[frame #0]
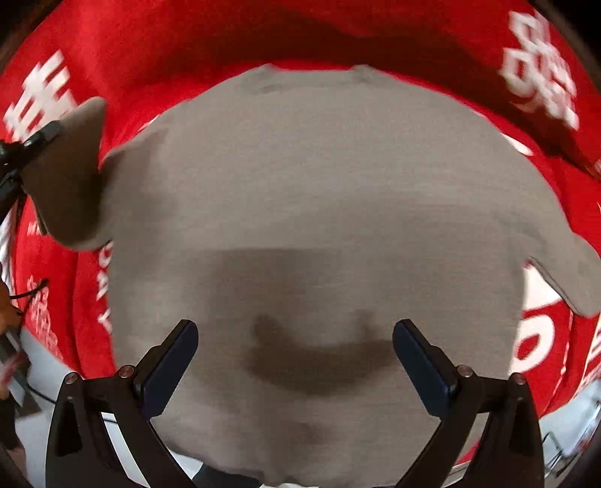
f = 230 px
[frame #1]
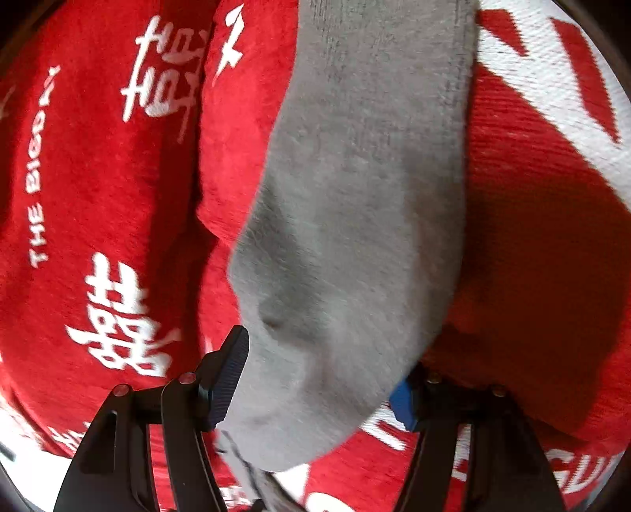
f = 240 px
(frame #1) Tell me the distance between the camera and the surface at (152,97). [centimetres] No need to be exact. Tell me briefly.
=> Somewhere near 20 cm.
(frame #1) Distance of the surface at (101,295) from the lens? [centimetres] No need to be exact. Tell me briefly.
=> Approximately 26 cm.
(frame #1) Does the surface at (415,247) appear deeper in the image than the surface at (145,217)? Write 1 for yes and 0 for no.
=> 0
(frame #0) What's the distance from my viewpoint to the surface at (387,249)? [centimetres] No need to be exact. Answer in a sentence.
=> The surface at (387,249) sits about 15 cm away.
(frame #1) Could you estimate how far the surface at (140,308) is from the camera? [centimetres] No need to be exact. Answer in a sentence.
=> It's roughly 27 cm from the lens.
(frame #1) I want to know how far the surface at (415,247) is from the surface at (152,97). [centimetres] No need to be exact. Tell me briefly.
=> ~33 cm
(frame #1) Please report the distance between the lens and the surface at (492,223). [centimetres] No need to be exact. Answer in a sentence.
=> Its depth is about 7 cm.
